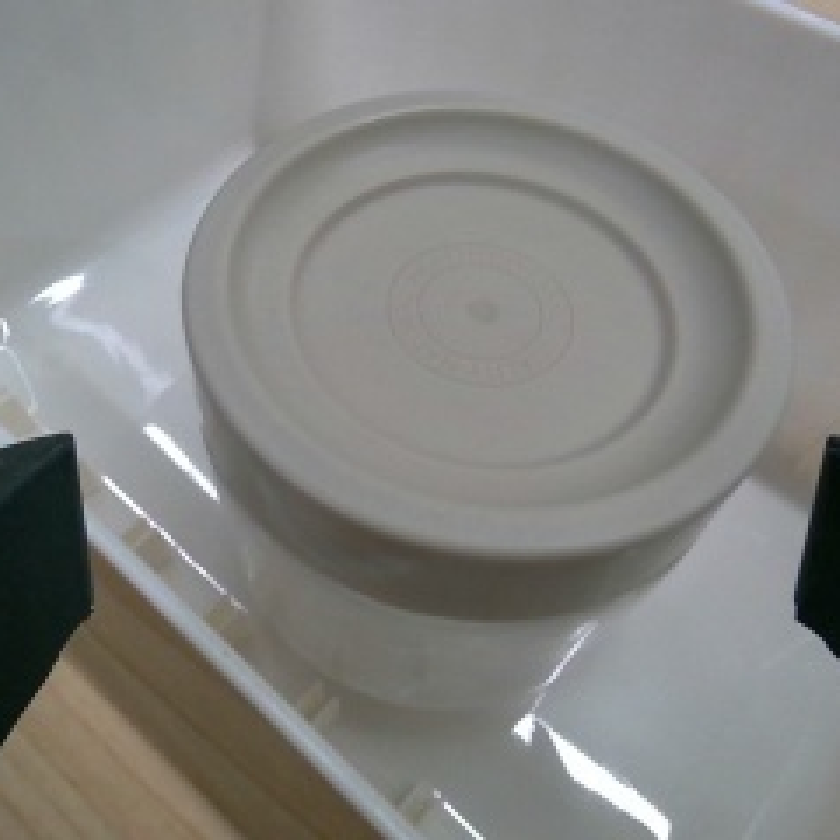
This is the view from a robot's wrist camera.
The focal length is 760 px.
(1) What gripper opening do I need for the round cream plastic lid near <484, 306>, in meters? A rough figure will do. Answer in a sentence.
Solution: Measured across, the round cream plastic lid near <484, 306> comes to 0.07 meters.
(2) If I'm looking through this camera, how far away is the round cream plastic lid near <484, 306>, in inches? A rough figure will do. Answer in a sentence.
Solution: The distance between the lens and the round cream plastic lid near <484, 306> is 4 inches.
